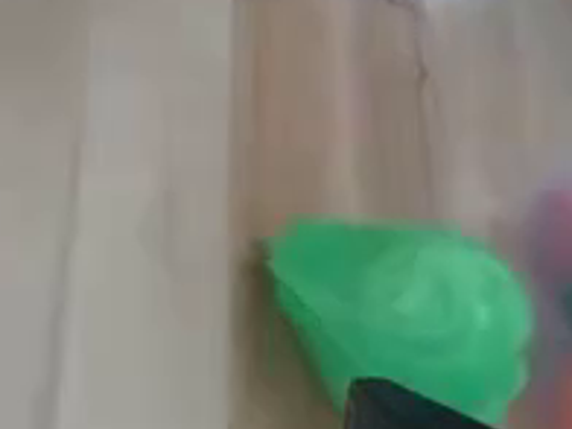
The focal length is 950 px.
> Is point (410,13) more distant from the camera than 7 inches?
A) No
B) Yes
B)
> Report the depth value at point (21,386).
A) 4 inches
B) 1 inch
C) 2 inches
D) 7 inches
D)
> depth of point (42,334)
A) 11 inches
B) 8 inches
B)
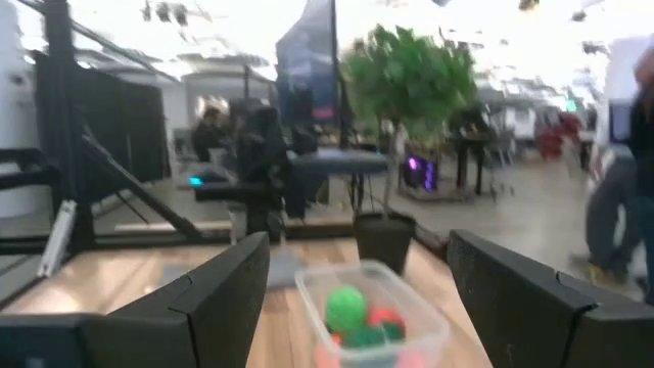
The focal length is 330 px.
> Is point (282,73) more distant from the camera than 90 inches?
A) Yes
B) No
B)
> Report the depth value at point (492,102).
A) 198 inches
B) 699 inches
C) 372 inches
A)
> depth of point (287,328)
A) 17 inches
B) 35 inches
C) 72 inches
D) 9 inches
A)
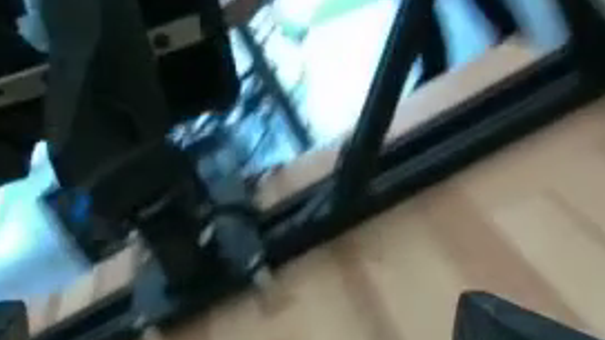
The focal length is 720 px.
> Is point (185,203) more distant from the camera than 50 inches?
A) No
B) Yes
A)
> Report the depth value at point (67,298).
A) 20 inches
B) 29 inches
B)
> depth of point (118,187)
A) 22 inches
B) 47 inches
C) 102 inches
A)
